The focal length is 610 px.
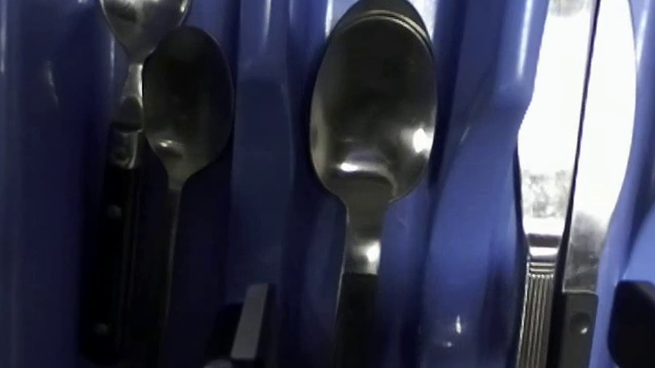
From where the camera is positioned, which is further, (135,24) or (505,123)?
(135,24)

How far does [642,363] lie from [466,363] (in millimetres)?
71

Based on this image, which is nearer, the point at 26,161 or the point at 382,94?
the point at 26,161

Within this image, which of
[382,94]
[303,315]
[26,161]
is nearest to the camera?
[26,161]

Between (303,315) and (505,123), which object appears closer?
(505,123)

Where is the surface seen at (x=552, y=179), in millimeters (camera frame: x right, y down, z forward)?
(75, -1, 204)

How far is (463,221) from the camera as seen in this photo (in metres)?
0.199

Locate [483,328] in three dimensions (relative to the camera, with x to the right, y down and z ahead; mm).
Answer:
(54, 50, 210)

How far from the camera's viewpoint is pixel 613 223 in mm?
206

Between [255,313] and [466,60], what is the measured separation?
0.102 m

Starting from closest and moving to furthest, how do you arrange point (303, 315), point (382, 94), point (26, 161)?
point (26, 161) < point (382, 94) < point (303, 315)

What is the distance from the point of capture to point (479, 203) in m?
0.196

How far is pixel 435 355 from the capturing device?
20.3cm

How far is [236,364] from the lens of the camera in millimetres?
114

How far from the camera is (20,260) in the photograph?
0.170m

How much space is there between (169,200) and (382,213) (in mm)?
70

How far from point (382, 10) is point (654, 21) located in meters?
0.089

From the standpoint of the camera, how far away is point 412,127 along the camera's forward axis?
19.2cm

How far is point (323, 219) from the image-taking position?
0.207 meters

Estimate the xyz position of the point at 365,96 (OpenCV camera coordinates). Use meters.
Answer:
(0.011, -0.027, 0.189)

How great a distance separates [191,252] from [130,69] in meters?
0.062

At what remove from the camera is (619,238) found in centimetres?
20.6

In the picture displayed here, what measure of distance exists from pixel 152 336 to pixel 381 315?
0.078 metres
